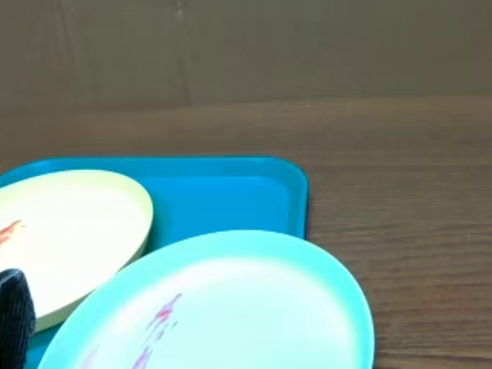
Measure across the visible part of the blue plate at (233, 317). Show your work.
True size ~ 17.6 cm
Edges: (74, 313), (369, 313)
Apparent size = 369 - 74 = 295 px
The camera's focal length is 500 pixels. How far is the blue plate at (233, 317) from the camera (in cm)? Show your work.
Distance from the camera = focal length * true size / apparent size = 500 * 17.6 / 295 = 29.8 cm
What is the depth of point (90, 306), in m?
0.31
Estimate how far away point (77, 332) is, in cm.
29.4
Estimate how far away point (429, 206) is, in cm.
40.8
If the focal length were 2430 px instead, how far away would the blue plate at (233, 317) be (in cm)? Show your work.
Distance from the camera = focal length * true size / apparent size = 2430 * 17.6 / 295 = 145.0 cm
